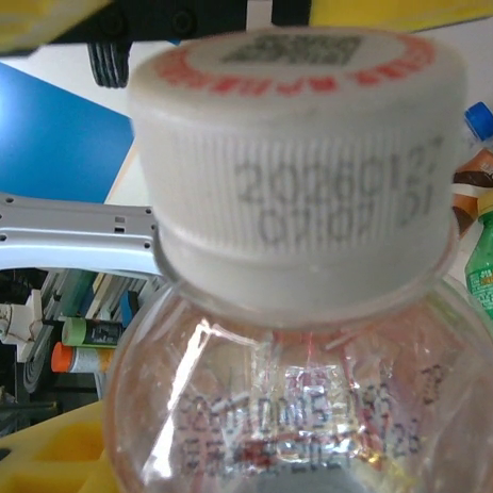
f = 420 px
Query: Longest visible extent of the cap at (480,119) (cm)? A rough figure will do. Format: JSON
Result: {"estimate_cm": 3}
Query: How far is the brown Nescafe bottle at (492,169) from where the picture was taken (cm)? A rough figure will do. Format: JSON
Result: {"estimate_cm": 32}
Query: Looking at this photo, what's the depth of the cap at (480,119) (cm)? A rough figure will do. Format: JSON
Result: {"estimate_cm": 34}
